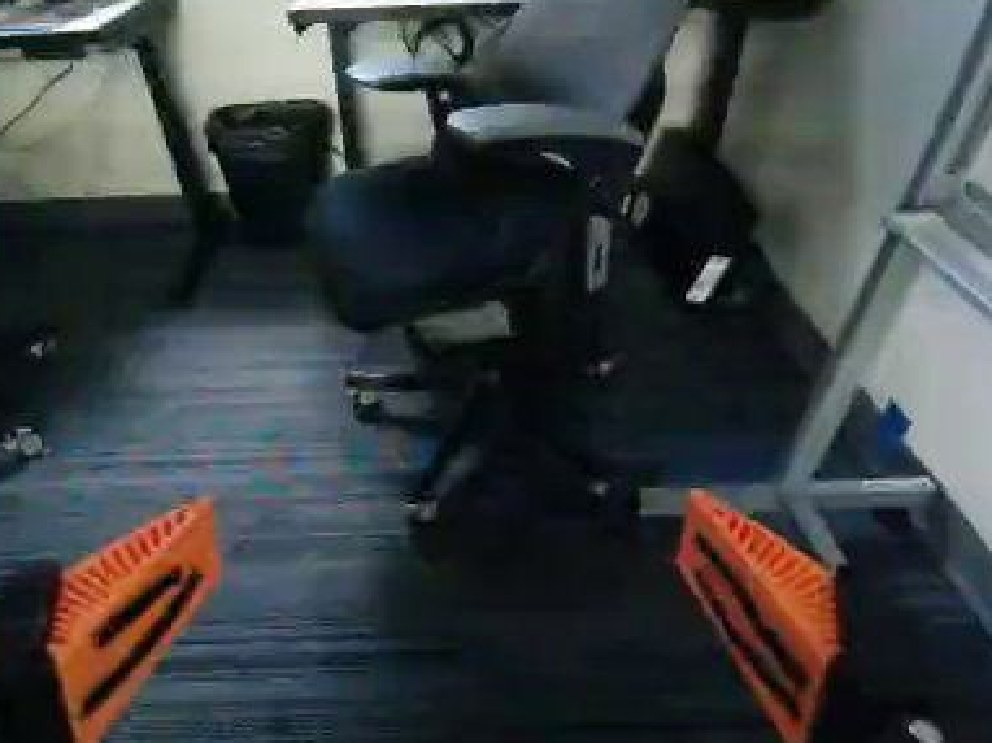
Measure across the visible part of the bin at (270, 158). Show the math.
Real size ~ 42.6 cm
Opposite edges: (270, 102), (270, 242)
Size in pixels = 242 - 102 = 140 px
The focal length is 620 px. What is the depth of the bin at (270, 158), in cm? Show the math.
Depth = focal length * real size / size in pixels = 620 * 42.6 / 140 = 188.7 cm
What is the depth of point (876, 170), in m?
1.25
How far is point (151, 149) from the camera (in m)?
2.09
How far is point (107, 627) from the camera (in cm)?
13.4
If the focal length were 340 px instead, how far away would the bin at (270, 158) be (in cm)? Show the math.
Depth = focal length * real size / size in pixels = 340 * 42.6 / 140 = 103.5 cm
